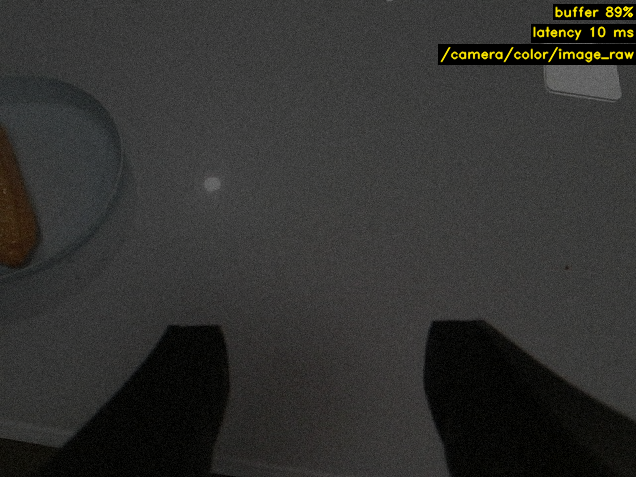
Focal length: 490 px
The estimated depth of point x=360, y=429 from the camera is 0.313 m.
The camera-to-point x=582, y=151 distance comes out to 0.428 m.
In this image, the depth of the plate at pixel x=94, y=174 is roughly 0.389 m.
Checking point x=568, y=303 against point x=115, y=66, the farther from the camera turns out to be point x=115, y=66.
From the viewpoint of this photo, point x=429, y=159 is 0.416 m away.
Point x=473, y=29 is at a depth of 0.494 m.
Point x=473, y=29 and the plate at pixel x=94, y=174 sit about 0.382 m from each other.
